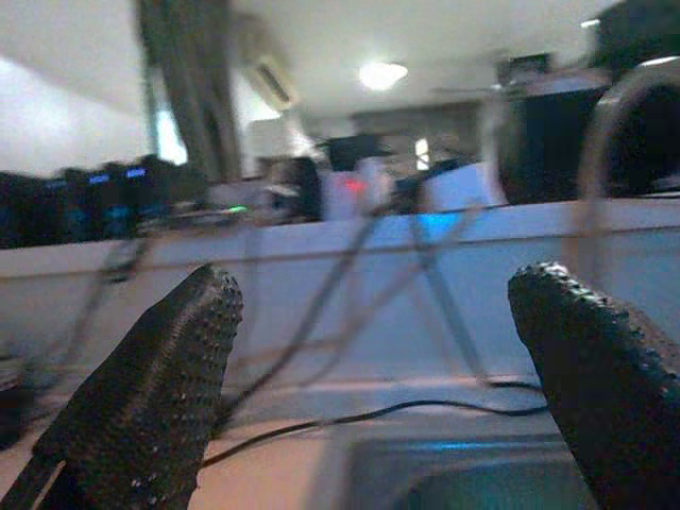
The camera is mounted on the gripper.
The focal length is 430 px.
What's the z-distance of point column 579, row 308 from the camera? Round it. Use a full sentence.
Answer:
From where the picture was taken, point column 579, row 308 is about 0.08 m away.
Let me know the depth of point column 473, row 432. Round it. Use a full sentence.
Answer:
The z-distance from the camera to point column 473, row 432 is 0.45 m.
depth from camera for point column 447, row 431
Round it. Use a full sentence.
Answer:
The camera's distance to point column 447, row 431 comes out to 0.46 m.
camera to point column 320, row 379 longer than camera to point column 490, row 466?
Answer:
Yes
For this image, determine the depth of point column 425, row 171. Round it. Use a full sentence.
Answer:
In camera coordinates, point column 425, row 171 has a depth of 0.49 m.
